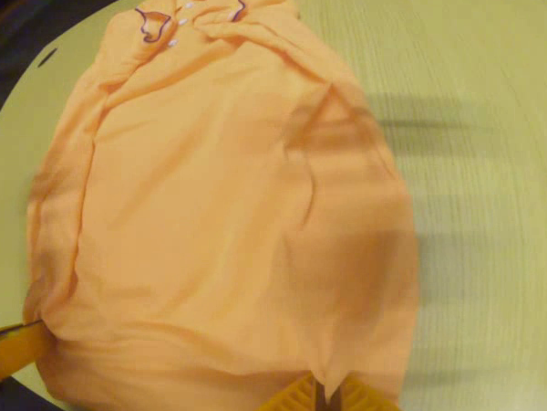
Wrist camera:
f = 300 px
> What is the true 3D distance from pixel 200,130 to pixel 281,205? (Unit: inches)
2.7in
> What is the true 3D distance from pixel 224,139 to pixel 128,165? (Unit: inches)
2.6in
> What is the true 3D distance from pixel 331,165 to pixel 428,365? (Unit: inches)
4.6in
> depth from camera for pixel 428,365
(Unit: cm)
9.9cm
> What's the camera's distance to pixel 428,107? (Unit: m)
0.132m
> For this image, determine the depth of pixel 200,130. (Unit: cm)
15.5cm
